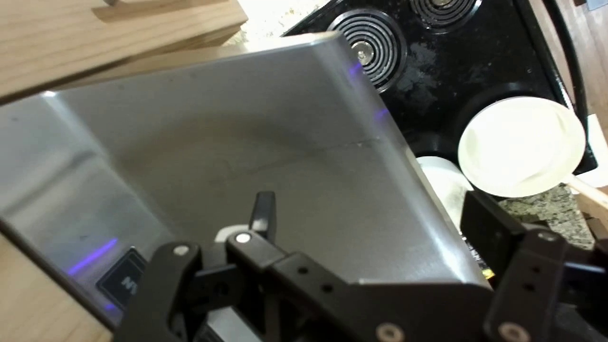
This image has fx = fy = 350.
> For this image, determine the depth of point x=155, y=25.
Approximately 0.303 metres.
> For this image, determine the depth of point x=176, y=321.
Approximately 0.081 metres.
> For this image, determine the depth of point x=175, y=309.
Approximately 0.084 metres.
